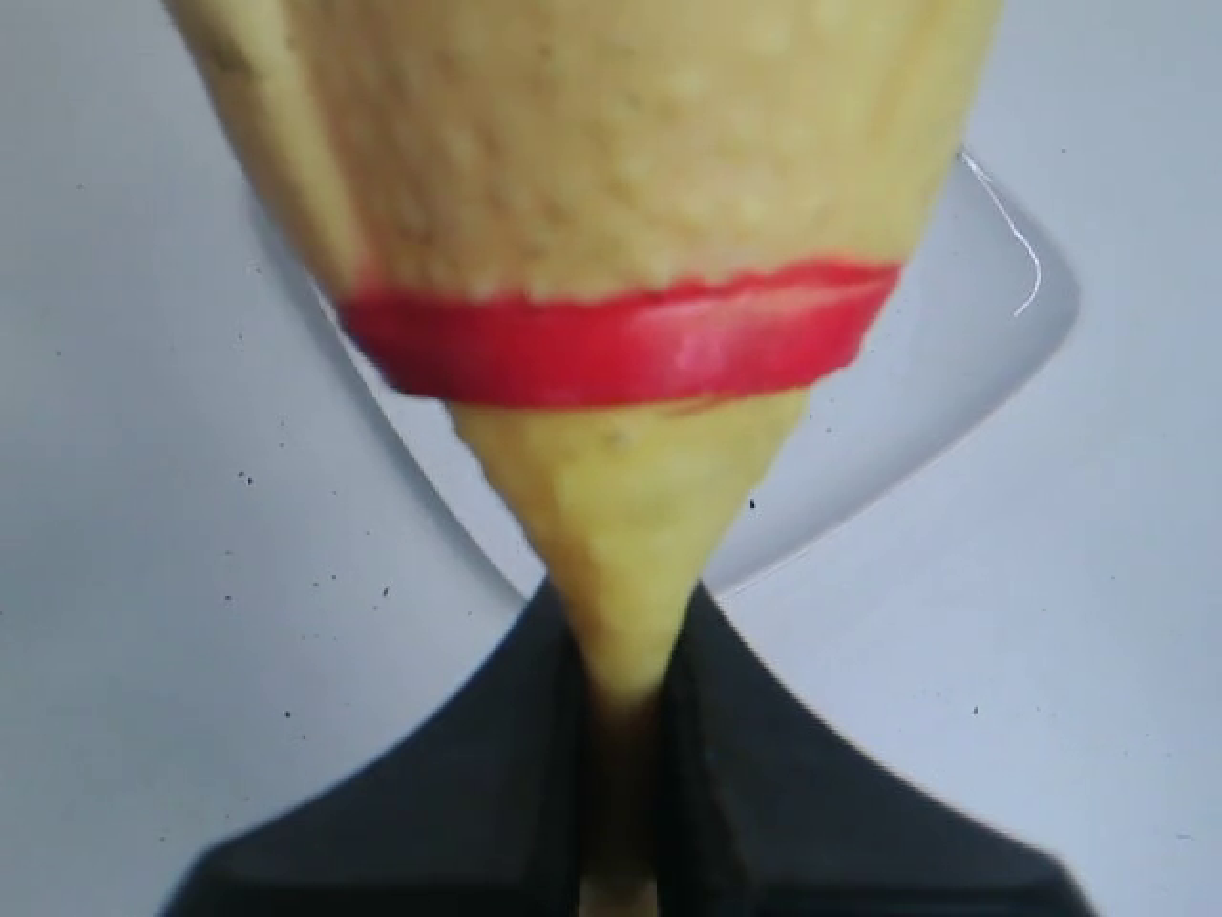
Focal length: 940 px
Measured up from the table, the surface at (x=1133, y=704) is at 0.0 cm.
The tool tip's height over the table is 19.5 cm.
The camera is 31.9 cm above the table.
